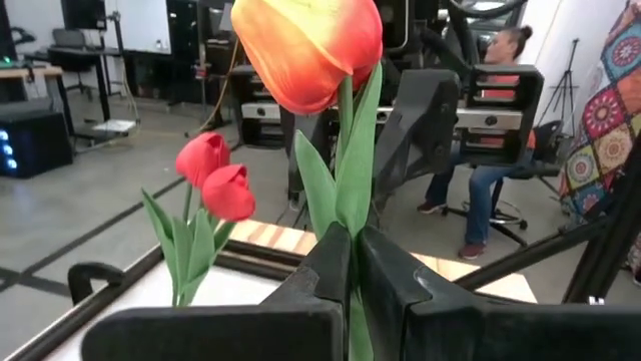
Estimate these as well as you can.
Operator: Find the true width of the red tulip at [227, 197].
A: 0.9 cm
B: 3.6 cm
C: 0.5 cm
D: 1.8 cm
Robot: B: 3.6 cm
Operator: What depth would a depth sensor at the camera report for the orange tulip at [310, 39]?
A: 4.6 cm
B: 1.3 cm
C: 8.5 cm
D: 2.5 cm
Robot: C: 8.5 cm
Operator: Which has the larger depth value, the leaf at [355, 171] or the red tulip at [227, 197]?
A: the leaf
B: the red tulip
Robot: B: the red tulip
